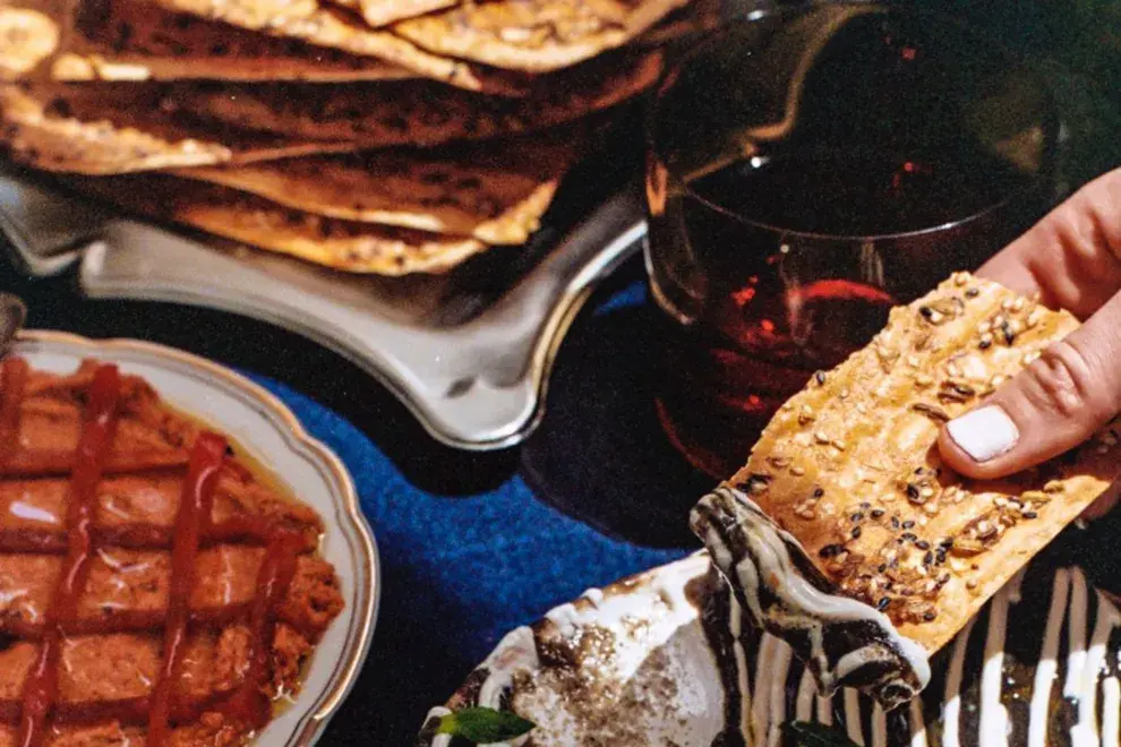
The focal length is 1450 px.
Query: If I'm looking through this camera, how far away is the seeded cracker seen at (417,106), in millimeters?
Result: about 310 millimeters
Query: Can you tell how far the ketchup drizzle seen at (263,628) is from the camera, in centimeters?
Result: about 26.5 centimeters
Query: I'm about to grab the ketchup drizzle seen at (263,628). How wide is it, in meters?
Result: about 0.004 meters
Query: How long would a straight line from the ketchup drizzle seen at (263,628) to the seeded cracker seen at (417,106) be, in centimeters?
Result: about 11.6 centimeters
